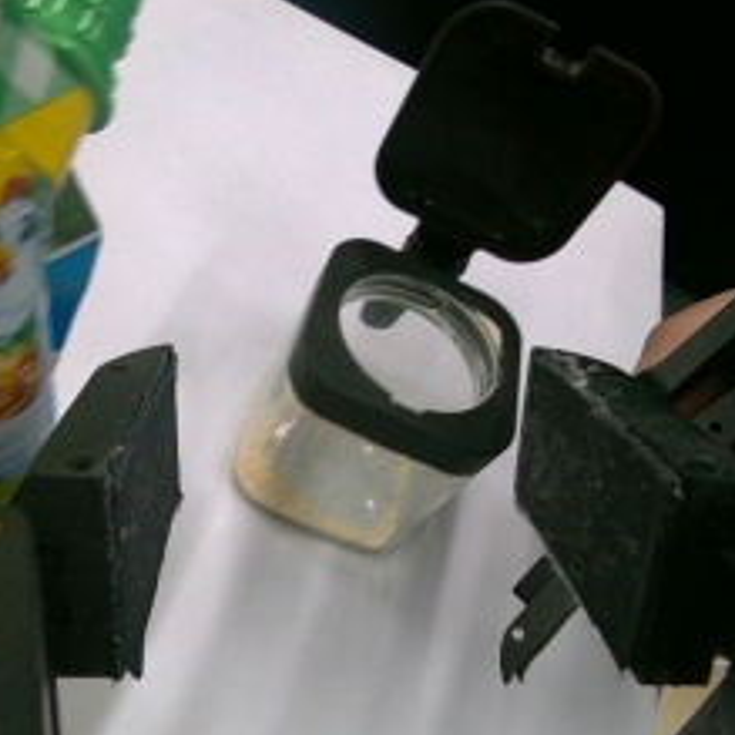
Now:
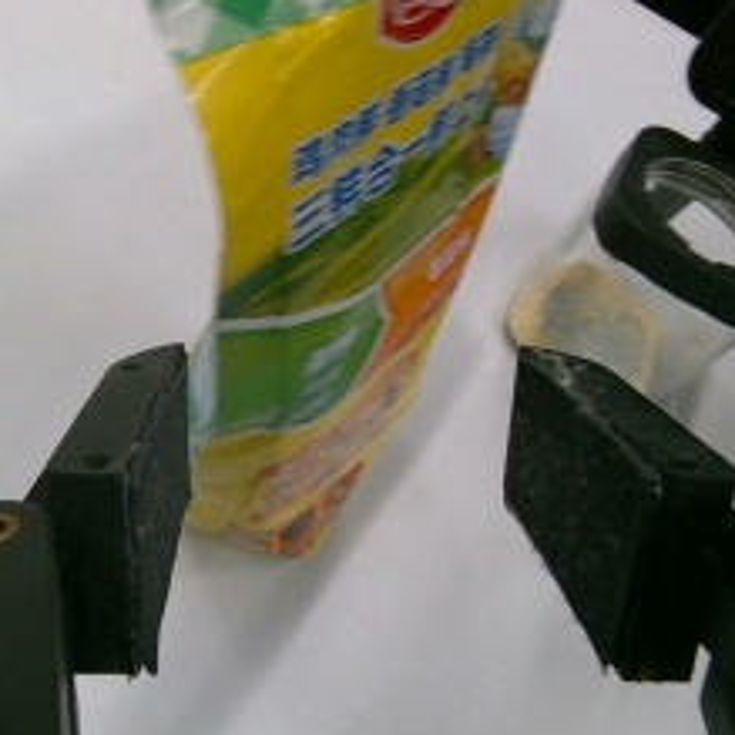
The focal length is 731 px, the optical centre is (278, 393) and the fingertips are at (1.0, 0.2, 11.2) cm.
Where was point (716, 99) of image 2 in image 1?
[412, 200]
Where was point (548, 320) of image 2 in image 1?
[276, 474]
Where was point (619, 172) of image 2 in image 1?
[310, 314]
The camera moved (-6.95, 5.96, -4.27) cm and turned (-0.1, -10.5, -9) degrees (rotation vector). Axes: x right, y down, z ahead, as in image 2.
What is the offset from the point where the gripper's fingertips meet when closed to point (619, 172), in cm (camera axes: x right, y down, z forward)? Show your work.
In image 1: (310, 314)
Lens distortion: small
With the camera's turn undone = (310, 314) rotated by (0.1, 10.5, 9) degrees = (459, 327)
Shift in x = 459 - 619 = -160 px
Pixels from centre = 459 - 278 = 181 px
Depth = (focal length × move right - pixels from centre × move ahead) / shift = (731 × (-6.95) - 181 × (-4.27)) / (-160) = (-5080.45 - (-772.87)) / (-160) = -4307.58 / (-160) = 26.9 cm
Right of the camera = (x - centre x) × depth / focal length = (619 - 278) × 26.9 / 731 = 12.5 cm
Down from the camera = (y - centre y) × depth / focal length = (172 - 393) × 26.9 / 731 = -8.1 cm
Offset = (right, down, depth) - fingertips = (12.5, -8.1, 26.9) - (1.0, 0.2, 11.2) = (11.5, -8.3, 15.7) cm
Would closing now pinch that exact spot? no
